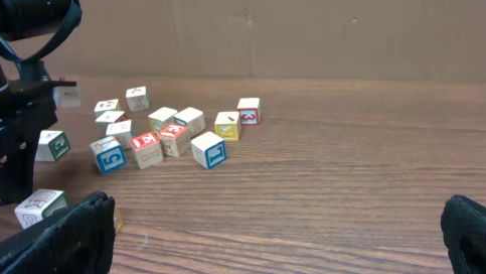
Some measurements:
Is the animal cube at x=46, y=199 located at the right of the gripper, in this picture? No.
How much approach distance remains between the fingertips and the animal cube at x=46, y=199? No need to be exact. 0.18 m.
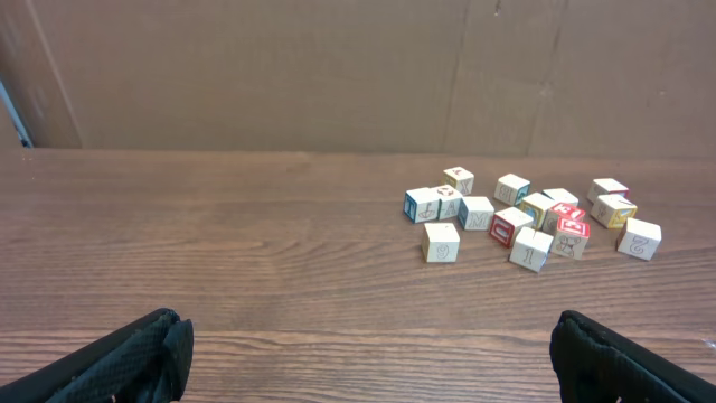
Is the lettered cube at x=510, y=219 located at the right of the gripper, in this picture? Yes.
How much approach distance remains between the fingertips and the lettered cube at x=510, y=219? No need to be exact. 0.27 m.
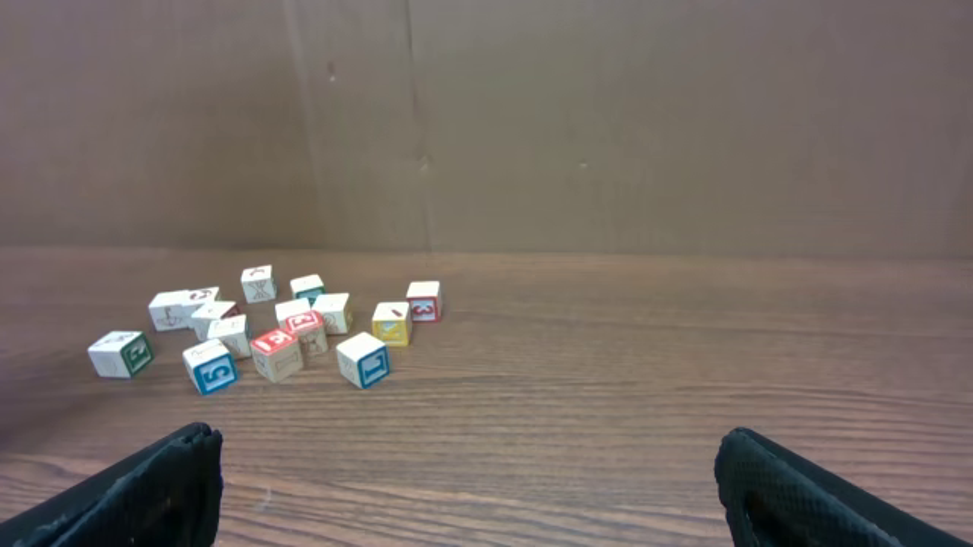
Is the lettered cube at x=393, y=318 located at the right of the gripper, in this picture? No.
How much approach distance remains between the fingertips and the A-lettered cube at x=210, y=366? No need to be exact. 0.26 m.
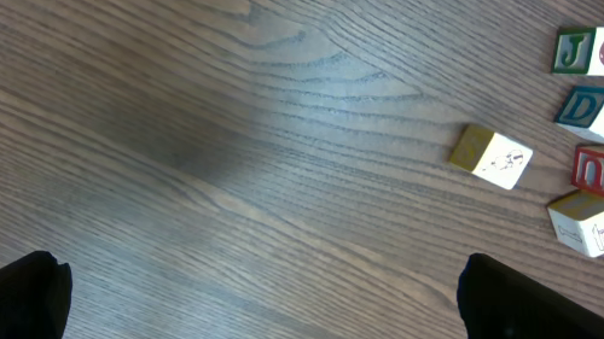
Is the A-lettered cube at x=585, y=215 located at the right of the gripper, in this picture? Yes.
How much approach distance remains between the fingertips and the A-lettered cube at x=585, y=215? No need to be exact. 0.15 m.
